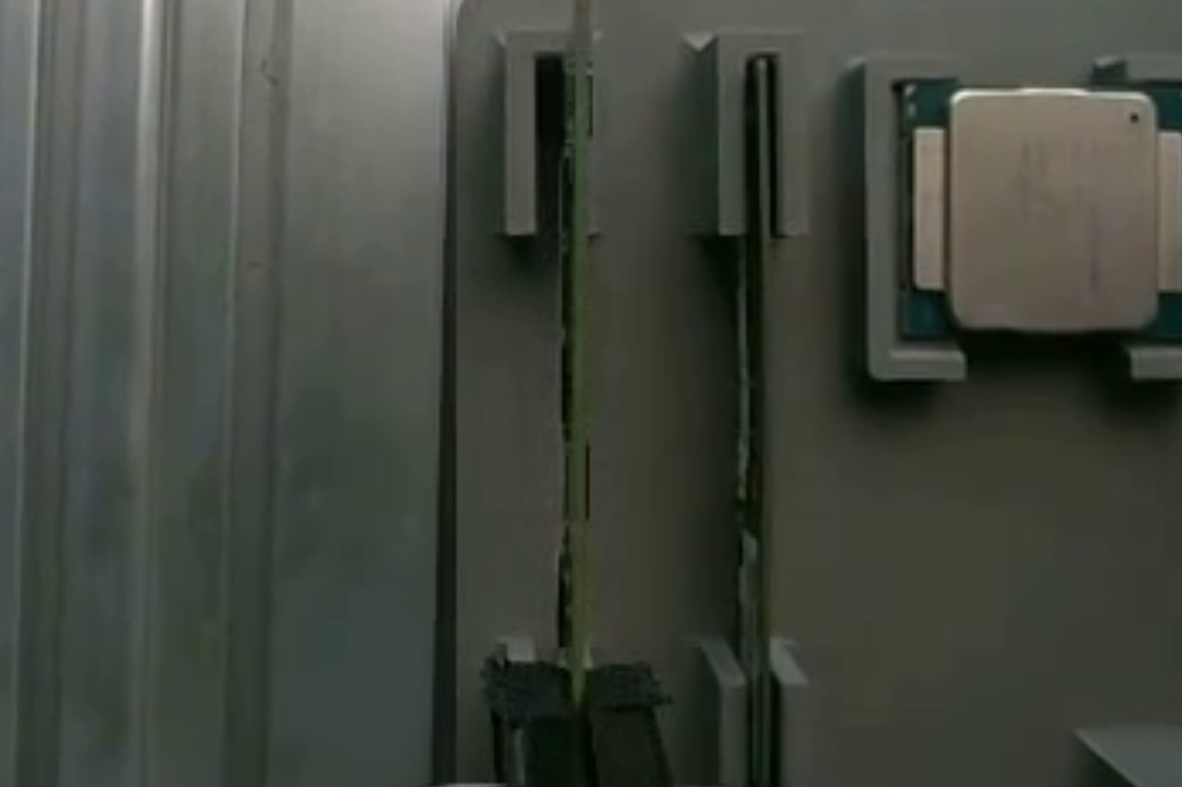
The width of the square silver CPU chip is 3.8 centimetres.
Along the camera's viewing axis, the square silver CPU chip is 23.6 centimetres out.
